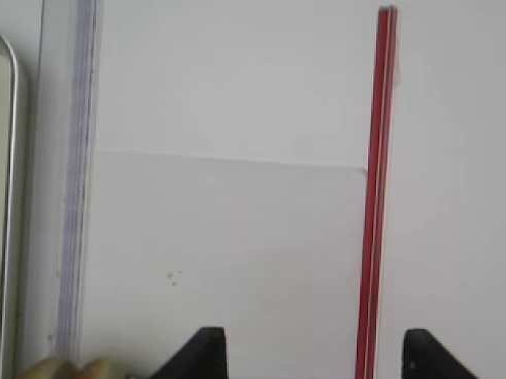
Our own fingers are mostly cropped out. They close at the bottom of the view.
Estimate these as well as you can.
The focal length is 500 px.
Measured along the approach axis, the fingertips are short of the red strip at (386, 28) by 19.8 centimeters.
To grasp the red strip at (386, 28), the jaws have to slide right.
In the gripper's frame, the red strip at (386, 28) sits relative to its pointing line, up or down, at 7.6 centimeters up.
